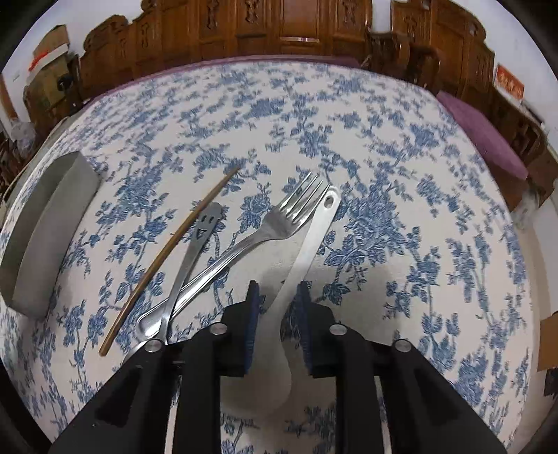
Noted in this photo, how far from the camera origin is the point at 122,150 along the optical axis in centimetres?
23.5

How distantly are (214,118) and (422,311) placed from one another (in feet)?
1.02

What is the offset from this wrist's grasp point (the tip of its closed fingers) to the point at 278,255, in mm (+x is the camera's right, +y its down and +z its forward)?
(-1, -23, 20)

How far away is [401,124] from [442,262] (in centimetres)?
21.4

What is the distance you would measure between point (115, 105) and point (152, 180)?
43.7 cm

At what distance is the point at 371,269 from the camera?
142 millimetres

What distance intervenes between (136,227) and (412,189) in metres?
0.27

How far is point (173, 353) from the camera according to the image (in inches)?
2.65

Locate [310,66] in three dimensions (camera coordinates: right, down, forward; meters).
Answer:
(0.074, -0.382, 0.372)

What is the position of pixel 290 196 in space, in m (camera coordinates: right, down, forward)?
(0.011, -0.033, 0.176)

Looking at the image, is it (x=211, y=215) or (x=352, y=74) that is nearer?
(x=211, y=215)

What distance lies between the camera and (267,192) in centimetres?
17.9

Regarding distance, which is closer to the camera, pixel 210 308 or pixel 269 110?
pixel 210 308

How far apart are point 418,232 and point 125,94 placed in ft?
2.43

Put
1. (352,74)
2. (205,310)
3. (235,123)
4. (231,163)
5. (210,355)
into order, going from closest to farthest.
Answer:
1. (210,355)
2. (205,310)
3. (231,163)
4. (235,123)
5. (352,74)

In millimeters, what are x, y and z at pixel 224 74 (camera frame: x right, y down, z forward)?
(-116, -349, 359)

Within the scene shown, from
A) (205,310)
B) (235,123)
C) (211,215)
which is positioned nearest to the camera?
(205,310)

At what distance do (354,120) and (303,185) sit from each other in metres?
0.14

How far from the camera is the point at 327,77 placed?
1.090 feet

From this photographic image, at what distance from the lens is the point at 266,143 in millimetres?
213

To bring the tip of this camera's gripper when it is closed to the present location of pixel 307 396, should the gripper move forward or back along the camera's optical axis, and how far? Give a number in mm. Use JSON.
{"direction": "back", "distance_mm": 27}

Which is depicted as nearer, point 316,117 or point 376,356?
point 376,356

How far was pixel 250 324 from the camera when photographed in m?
0.09

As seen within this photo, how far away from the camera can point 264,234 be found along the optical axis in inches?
6.19

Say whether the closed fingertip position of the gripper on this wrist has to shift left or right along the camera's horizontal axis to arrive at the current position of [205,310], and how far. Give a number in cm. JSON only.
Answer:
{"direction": "left", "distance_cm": 4.9}

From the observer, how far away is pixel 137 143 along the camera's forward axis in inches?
9.39

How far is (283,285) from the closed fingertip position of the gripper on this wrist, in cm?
1.1
